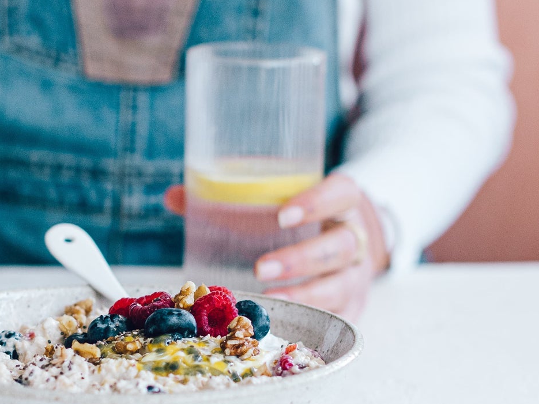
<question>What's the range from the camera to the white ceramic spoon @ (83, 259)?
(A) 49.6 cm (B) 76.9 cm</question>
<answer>(B) 76.9 cm</answer>
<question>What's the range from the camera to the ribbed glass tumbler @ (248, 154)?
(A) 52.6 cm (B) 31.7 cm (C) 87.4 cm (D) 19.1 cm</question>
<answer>(C) 87.4 cm</answer>
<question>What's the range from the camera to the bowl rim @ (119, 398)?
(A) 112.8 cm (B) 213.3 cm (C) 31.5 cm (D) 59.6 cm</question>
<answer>(D) 59.6 cm</answer>
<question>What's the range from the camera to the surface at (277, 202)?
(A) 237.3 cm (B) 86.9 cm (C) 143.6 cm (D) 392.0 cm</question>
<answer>(B) 86.9 cm</answer>
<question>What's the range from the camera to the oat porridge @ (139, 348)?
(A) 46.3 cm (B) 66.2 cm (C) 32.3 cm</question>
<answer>(B) 66.2 cm</answer>
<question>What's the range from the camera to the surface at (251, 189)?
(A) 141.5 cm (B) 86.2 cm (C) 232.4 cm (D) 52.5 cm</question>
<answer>(B) 86.2 cm</answer>
